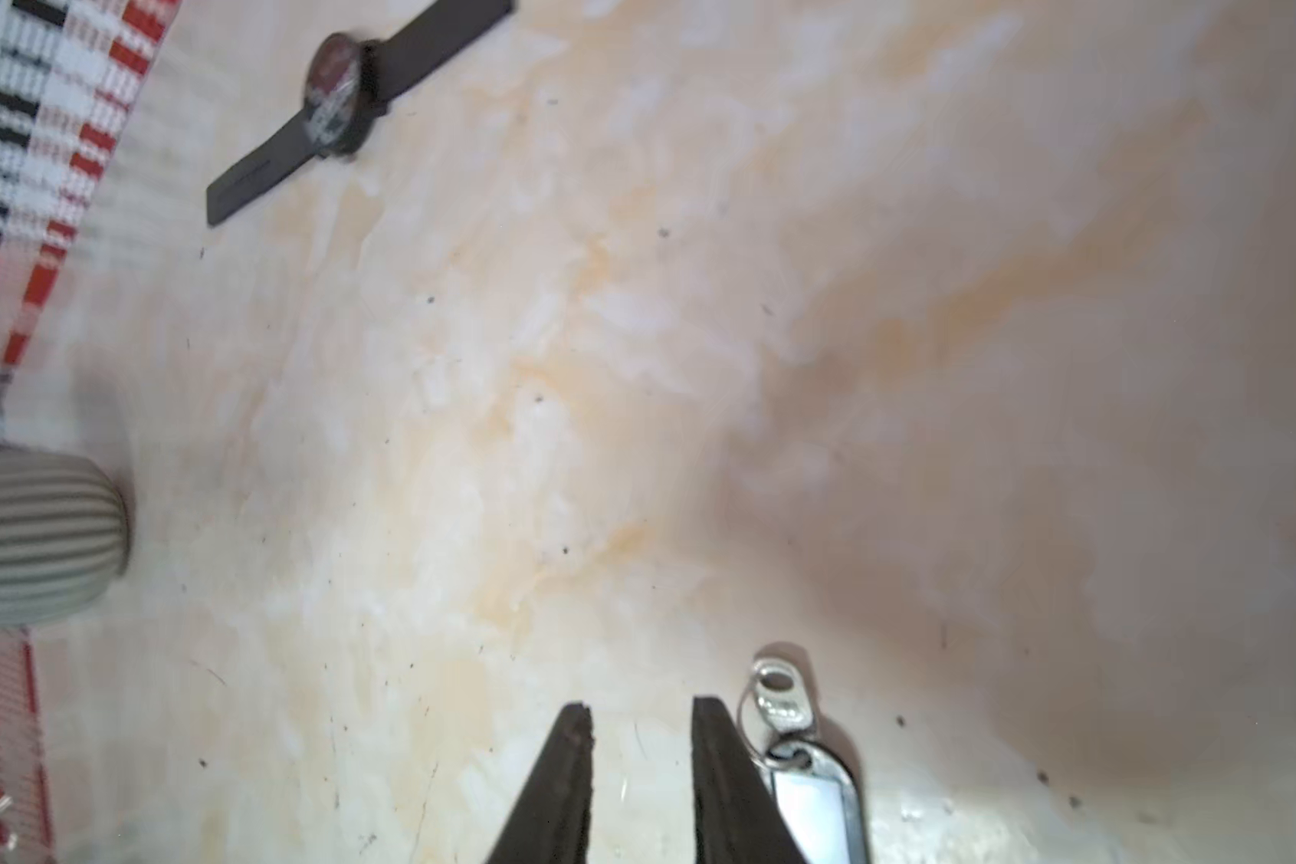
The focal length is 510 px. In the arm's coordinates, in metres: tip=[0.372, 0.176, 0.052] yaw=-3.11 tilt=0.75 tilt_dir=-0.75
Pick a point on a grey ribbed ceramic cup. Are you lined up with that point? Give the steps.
Grey ribbed ceramic cup: pixel (61, 506)
Where the gripper would land, going straight down: (720, 672)
Error right in the picture ≈ -0.408 m
Error up in the picture ≈ 0.028 m
Picture right, in the arm's axes = (cos(yaw), sin(yaw)) = (cos(-3.11), sin(-3.11)) = (-1.000, -0.032)
Picture up, in the arm's axes = (-sin(yaw), cos(yaw)) = (0.032, -1.000)
Move = error right * picture right + error up * picture up = -0.408 * (-1.000, -0.032) + 0.028 * (0.032, -1.000) = (0.409, -0.015) m
New position = tip + move = (0.372, 0.176) + (0.409, -0.015) = (0.781, 0.161) m
Distance to move = sqrt(0.409^2 + (-0.015)^2) = 0.409 m
Lined up (within 0.02 m)? 0.409 >= 0.02, so no
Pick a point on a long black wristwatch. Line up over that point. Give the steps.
Long black wristwatch: pixel (358, 74)
Where the gripper would land, going straight down: (720, 672)
Error right in the picture ≈ -0.131 m
Error up in the picture ≈ 0.182 m
Picture right, in the arm's axes = (cos(yaw), sin(yaw)) = (cos(-3.11), sin(-3.11)) = (-1.000, -0.032)
Picture up, in the arm's axes = (-sin(yaw), cos(yaw)) = (0.032, -1.000)
Move = error right * picture right + error up * picture up = -0.131 * (-1.000, -0.032) + 0.182 * (0.032, -1.000) = (0.137, -0.178) m
New position = tip + move = (0.372, 0.176) + (0.137, -0.178) = (0.509, -0.002) m
Distance to move = sqrt(0.137^2 + (-0.178)^2) = 0.225 m
Lined up before the move (within 0.02 m)? 0.225 >= 0.02, so no
